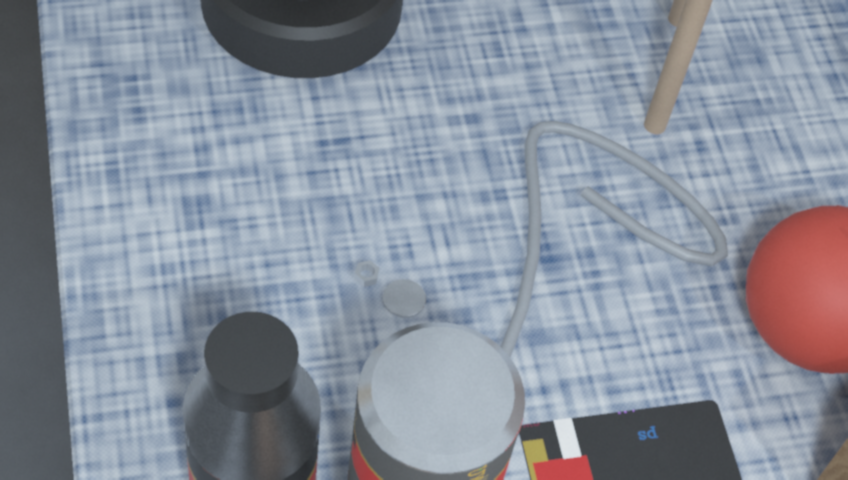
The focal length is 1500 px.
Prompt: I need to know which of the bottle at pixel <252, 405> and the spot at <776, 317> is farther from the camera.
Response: That's the spot at <776, 317>.

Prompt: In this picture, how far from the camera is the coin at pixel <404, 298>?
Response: Around 64.0 centimetres.

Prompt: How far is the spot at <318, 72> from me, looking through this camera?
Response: Roughly 69.6 centimetres from the viewpoint.

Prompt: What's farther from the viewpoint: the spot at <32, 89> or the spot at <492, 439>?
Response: Farther: the spot at <32, 89>

